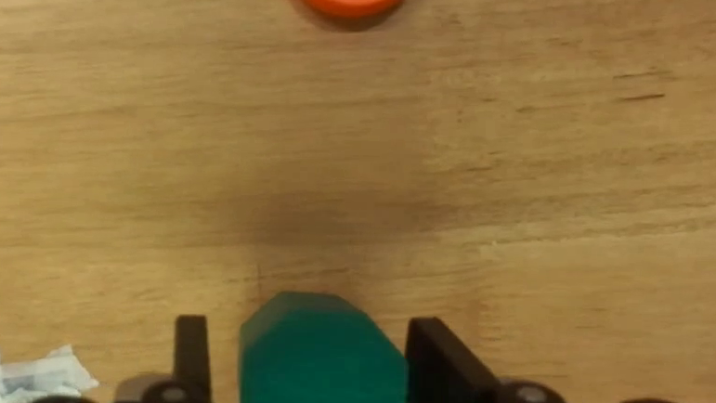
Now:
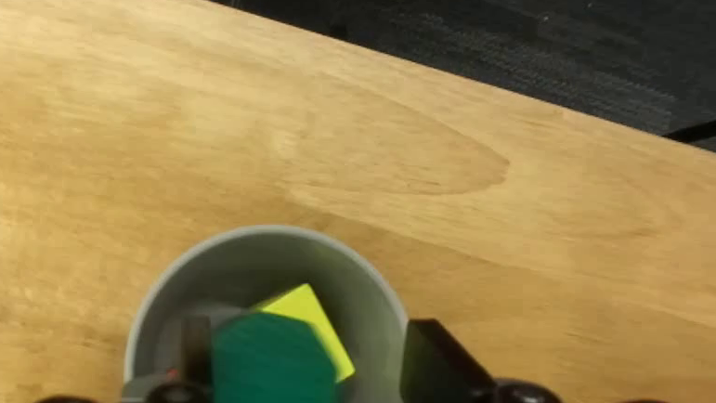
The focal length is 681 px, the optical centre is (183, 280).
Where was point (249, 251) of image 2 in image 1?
out of view
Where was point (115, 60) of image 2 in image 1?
out of view
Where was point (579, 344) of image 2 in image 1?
out of view
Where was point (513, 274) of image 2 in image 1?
out of view
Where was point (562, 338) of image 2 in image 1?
out of view
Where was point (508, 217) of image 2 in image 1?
out of view
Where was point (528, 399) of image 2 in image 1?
on the gripper
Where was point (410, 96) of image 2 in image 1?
out of view
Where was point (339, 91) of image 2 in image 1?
out of view
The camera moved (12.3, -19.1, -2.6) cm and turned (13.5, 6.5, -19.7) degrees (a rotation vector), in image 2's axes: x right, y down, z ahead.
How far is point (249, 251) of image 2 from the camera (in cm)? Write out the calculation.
Match in image 1: out of view, so can't triangulate
Depth ≈ 21.2 cm
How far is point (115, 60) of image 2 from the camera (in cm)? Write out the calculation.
Match in image 1: out of view, so can't triangulate
Depth ≈ 27.1 cm
